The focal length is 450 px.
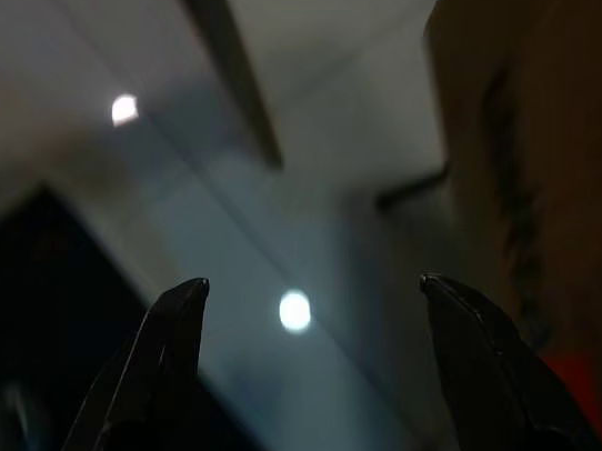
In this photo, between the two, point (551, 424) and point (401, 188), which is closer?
point (551, 424)

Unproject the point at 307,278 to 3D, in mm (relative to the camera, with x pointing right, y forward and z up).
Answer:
(9, 716, -84)

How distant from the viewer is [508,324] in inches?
3.35

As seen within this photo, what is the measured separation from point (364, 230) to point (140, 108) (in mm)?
453

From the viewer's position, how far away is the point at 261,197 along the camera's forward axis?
74.5 centimetres

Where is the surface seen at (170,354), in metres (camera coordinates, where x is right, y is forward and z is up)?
(-0.024, 0.080, -0.023)

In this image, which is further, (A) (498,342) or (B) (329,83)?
(B) (329,83)

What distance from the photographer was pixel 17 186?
0.78 m

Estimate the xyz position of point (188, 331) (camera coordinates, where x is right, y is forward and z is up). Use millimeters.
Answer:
(-23, 91, -22)

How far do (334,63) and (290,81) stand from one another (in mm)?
91

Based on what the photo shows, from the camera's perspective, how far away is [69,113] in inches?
31.48

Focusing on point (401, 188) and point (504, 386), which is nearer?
point (504, 386)

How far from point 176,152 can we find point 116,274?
235 mm

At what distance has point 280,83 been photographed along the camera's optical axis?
81.8 centimetres

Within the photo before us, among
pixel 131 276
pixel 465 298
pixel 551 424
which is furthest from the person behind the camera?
pixel 131 276

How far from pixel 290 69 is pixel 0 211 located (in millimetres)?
573

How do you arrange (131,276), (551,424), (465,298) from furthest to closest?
1. (131,276)
2. (465,298)
3. (551,424)

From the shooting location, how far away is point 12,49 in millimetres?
812

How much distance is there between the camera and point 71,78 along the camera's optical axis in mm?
808

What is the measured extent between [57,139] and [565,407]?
2.910ft

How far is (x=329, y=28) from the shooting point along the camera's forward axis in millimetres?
848

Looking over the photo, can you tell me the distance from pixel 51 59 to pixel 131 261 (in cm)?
43.5

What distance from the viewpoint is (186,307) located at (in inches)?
3.61
